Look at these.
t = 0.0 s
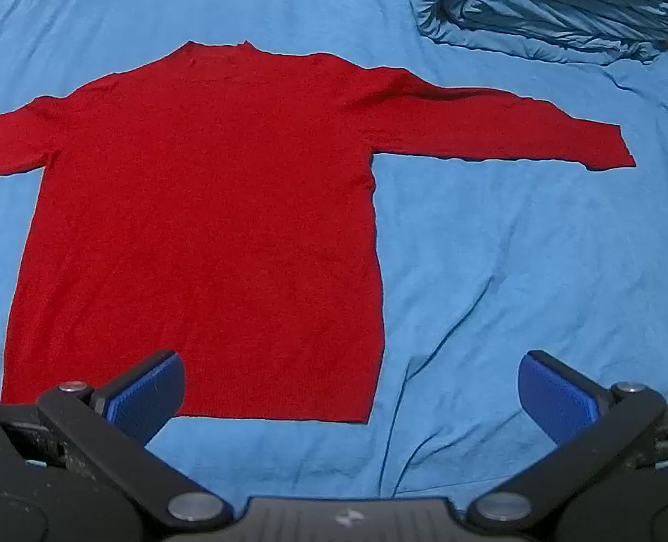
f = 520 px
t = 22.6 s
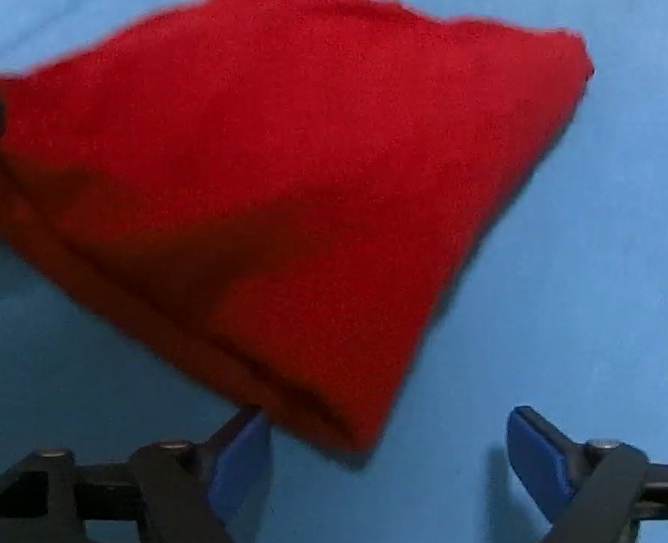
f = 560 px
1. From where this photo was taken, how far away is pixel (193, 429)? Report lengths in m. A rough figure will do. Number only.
0.16
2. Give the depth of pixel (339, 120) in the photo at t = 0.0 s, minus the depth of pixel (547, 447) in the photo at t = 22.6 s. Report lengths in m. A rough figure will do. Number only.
0.61
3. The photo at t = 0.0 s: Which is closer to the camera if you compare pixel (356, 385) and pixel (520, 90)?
pixel (356, 385)
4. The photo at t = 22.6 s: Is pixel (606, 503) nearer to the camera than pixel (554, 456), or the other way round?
pixel (606, 503)
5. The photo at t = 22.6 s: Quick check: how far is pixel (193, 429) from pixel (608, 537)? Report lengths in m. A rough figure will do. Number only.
0.13
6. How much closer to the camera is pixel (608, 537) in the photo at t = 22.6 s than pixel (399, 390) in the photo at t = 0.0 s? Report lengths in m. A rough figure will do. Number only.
0.47
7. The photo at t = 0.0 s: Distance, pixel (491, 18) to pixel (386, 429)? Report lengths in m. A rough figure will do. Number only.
0.67
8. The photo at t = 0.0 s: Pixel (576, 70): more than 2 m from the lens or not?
Nope.
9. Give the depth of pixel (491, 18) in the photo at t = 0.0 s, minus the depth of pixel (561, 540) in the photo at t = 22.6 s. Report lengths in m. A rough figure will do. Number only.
0.71
